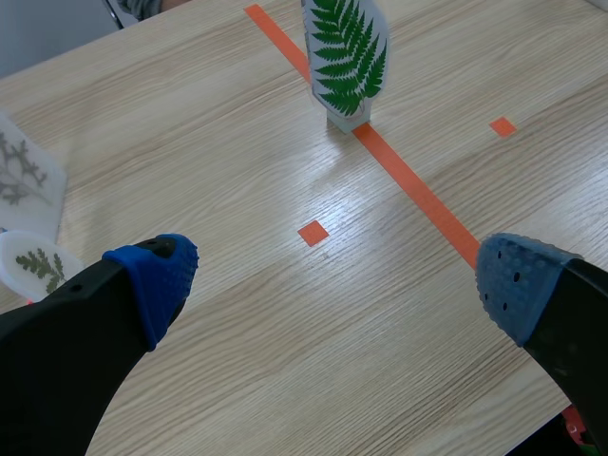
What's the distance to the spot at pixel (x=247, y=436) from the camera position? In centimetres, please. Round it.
Approx. 27 cm.

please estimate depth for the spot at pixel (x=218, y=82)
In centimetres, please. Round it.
Approx. 42 cm.

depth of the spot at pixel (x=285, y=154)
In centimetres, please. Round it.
Approx. 37 cm.

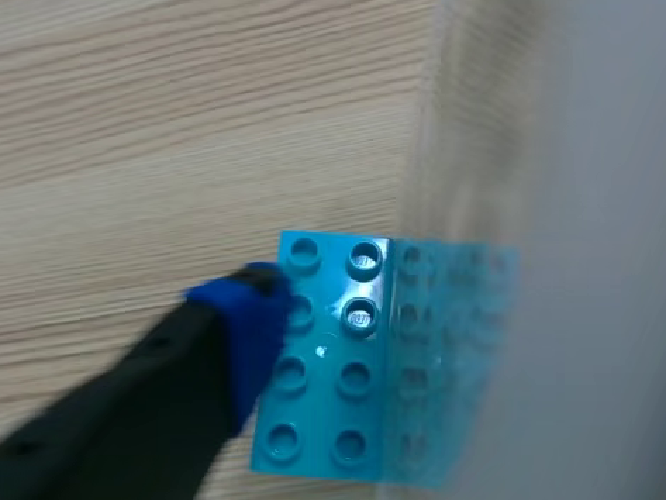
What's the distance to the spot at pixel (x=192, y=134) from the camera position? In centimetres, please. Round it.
Approx. 23 cm.

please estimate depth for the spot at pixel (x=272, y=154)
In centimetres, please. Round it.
Approx. 21 cm.

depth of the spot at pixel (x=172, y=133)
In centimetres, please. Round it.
Approx. 23 cm.

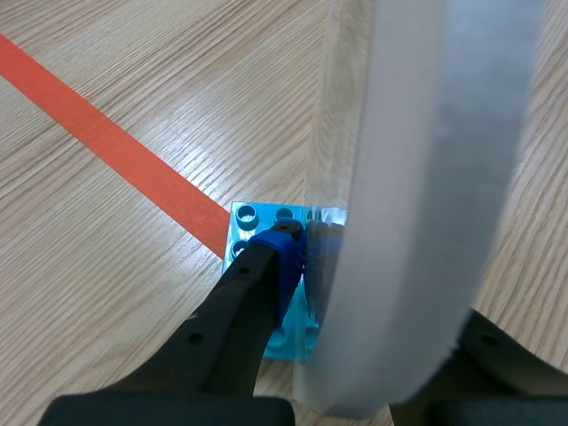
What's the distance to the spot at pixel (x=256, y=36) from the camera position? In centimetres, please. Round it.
Approx. 24 cm.

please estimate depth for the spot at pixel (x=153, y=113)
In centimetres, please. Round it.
Approx. 21 cm.

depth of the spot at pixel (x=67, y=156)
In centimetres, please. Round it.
Approx. 19 cm.

